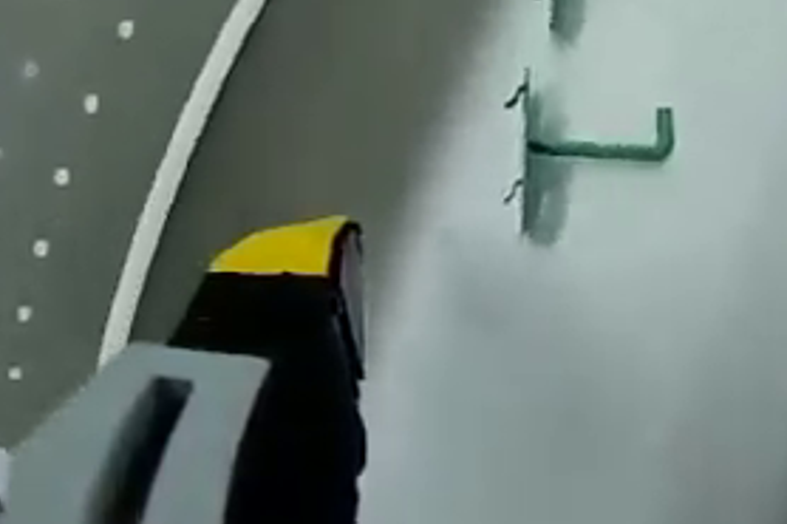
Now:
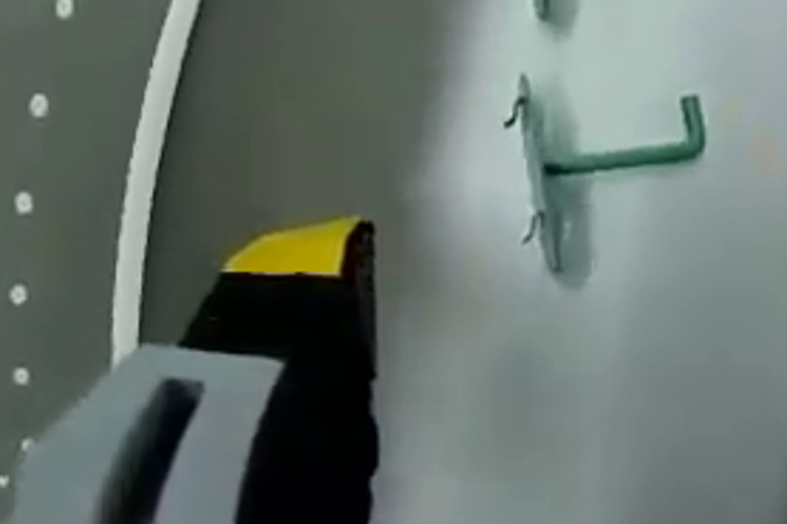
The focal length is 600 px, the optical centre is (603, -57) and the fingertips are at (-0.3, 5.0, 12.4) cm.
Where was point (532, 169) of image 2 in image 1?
[520, 144]
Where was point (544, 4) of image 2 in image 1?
[556, 18]
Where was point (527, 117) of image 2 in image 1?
[526, 102]
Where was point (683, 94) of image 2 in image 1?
[660, 106]
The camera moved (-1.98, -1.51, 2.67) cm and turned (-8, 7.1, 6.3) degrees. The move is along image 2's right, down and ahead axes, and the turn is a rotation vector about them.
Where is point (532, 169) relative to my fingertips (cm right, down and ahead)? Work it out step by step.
Same point in image 1: (520, 144)
Lens distortion: small
Without the rotation = (520, 144) rotated by (8, -7.1, -6.3) degrees = (465, 70)
Parallax in y = 70 − 169 = -99 px
Pixels from centre = 70 − (-57) = 127 px
Depth = (focal length × move down − pixels from centre × move ahead) ÷ parallax = (600 × (-1.51) − 127 × 2.67) ÷ (-99) = (-906 − 339.09) ÷ (-99) = -1245.09 ÷ (-99) = 12.6 cm
Right of the camera ≈ -1.6 cm
Down from the camera ≈ 5.0 cm
Offset = (right, down, depth) − fingertips = (-1.6, 5.0, 12.6) − (-0.3, 5.0, 12.4) = (-1.3, 0.0, 0.2) cm
Would the fingertips close on that exact spot? yes
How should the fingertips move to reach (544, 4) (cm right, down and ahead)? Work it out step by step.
Same point in image 1: (556, 18)
Lens distortion: small
Without the rotation = (556, 18) rotated by (8, -7.1, -6.3) degrees = (485, -57)
Parallax in y = -57 − 4 = -61 px
Pixels from centre = -57 − (-57) = 0 px
Depth = (focal length × move down − pixels from centre × move ahead) ÷ parallax = (600 × (-1.51) − 0 × 2.67) ÷ (-61) = (-906 − 0) ÷ (-61) = -906 ÷ (-61) = 14.9 cm
Right of the camera = (x − centre x) × depth ÷ focal length = (544 − 603) × 14.9 ÷ 600 = -1.5 cm
Down from the camera = (y − centre y) × depth ÷ focal length = (4 − (-57)) × 14.9 ÷ 600 = 1.5 cm
Offset = (right, down, depth) − fingertips = (-1.5, 1.5, 14.9) − (-0.3, 5.0, 12.4) = (-1.2, -3.5, 2.5) cm
Would the fingertips close on that exact spot? no
